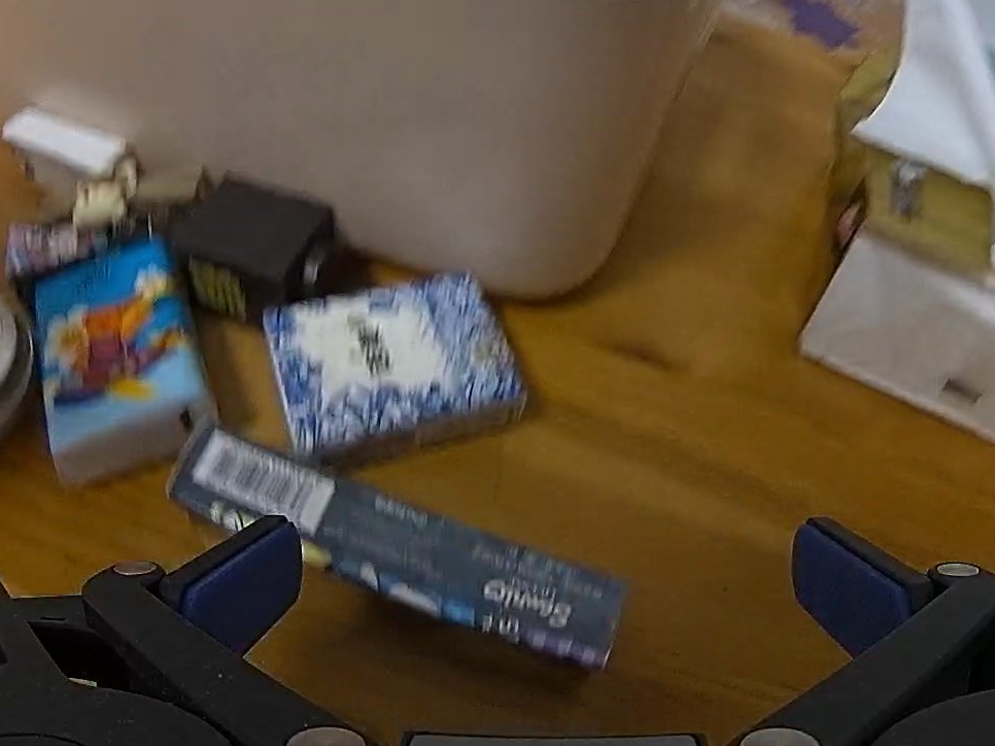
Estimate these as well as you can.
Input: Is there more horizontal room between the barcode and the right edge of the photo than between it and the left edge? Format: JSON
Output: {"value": "yes"}
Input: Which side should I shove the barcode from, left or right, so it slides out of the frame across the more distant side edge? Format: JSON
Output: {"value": "left"}
